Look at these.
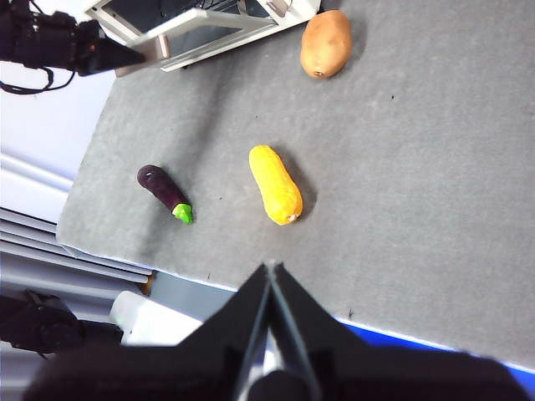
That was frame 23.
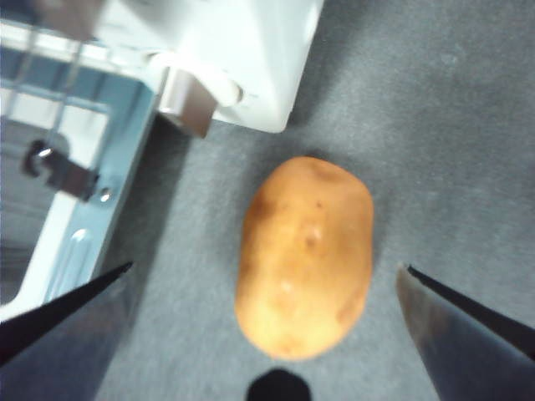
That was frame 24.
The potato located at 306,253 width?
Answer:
6.1 cm
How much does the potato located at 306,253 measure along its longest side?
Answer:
9.0 cm
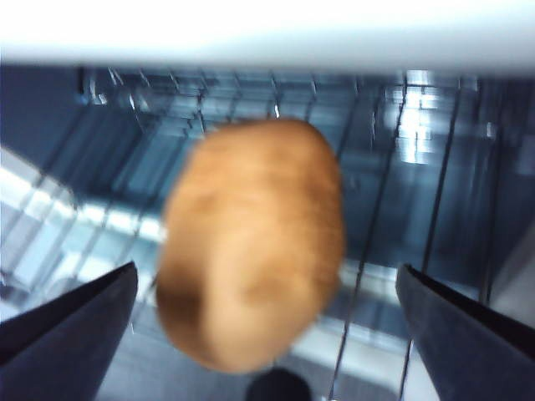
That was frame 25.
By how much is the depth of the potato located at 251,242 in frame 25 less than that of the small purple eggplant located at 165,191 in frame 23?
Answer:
51.2 cm
